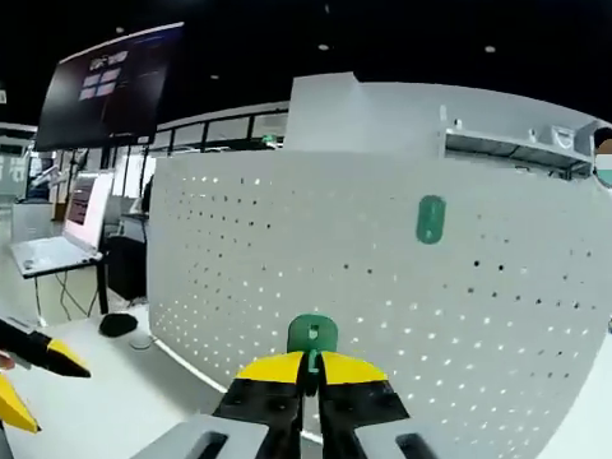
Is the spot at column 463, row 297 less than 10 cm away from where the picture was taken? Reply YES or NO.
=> NO
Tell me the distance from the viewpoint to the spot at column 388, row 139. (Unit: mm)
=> The spot at column 388, row 139 sits about 2600 mm away.
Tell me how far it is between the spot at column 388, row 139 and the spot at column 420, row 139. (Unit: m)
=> About 0.337 m apart.
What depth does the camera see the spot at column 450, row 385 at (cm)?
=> Depth: 21.6 cm.
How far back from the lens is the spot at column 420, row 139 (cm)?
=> About 245.7 cm.
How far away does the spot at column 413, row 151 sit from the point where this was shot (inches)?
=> Maybe 98.1 in.
